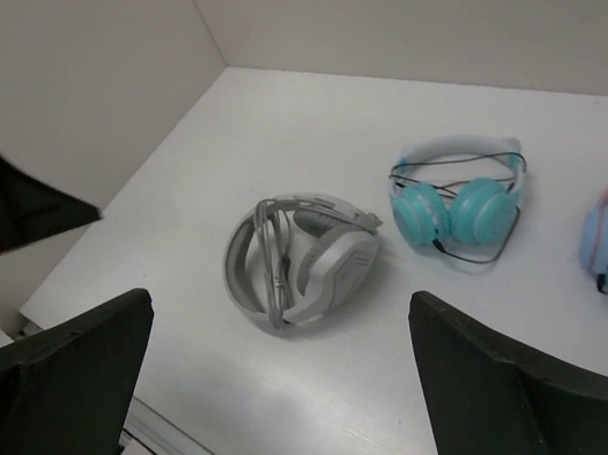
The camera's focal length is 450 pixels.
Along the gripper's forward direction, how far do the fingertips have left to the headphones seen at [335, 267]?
244 millimeters

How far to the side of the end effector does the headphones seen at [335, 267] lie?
Right by 52 millimeters

